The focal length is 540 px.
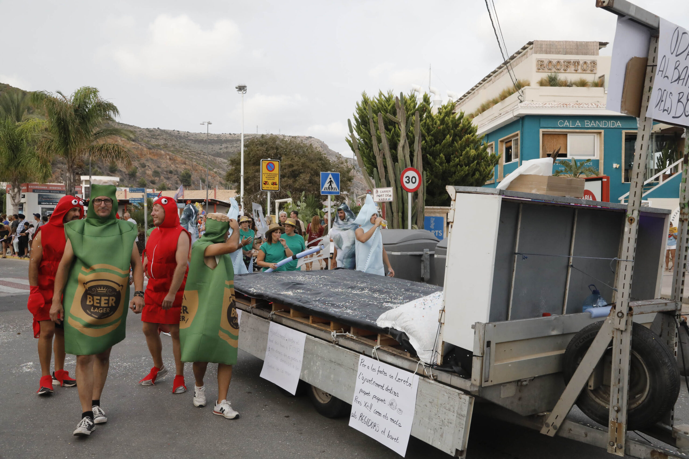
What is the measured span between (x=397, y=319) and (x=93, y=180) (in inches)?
792

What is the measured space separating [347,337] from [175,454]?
149 cm

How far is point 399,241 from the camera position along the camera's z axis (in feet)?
32.6

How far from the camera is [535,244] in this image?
3795 millimetres

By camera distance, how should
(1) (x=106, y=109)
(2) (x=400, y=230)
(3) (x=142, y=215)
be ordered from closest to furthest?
(2) (x=400, y=230) < (1) (x=106, y=109) < (3) (x=142, y=215)

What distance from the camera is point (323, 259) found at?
46.8ft

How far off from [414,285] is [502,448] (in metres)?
1.96

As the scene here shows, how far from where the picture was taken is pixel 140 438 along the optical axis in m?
4.18

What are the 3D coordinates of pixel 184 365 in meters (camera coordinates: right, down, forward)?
(-1.78, 1.52, 6.03)

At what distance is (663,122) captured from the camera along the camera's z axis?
2.86 m

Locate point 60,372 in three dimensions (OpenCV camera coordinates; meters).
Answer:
(-2.86, 1.44, 5.46)

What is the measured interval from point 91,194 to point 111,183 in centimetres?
119

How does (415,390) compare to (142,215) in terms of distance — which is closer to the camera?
(415,390)

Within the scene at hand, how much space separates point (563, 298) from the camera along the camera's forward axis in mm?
4109

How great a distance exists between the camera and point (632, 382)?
301cm

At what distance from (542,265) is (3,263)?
21.3m

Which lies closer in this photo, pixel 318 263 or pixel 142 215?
pixel 318 263

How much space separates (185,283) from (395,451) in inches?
110

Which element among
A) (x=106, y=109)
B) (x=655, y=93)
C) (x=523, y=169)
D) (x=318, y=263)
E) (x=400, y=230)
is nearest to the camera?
(x=655, y=93)

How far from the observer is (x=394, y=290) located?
5.32 m

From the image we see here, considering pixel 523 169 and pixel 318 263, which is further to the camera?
pixel 318 263

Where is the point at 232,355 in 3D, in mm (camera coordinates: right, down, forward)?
(-944, 1056, 4559)

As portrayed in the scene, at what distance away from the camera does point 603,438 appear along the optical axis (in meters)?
2.93
